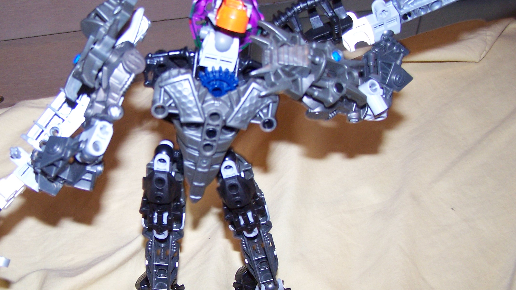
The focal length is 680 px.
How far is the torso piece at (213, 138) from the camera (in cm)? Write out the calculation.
Endpoints: (191, 71), (191, 200)
Physical size ≈ 6.5 cm
Size in the image = 200 - 71 = 129 px
Depth = focal length * physical size / size in the image = 680 * 6.5 / 129 = 34.3 cm
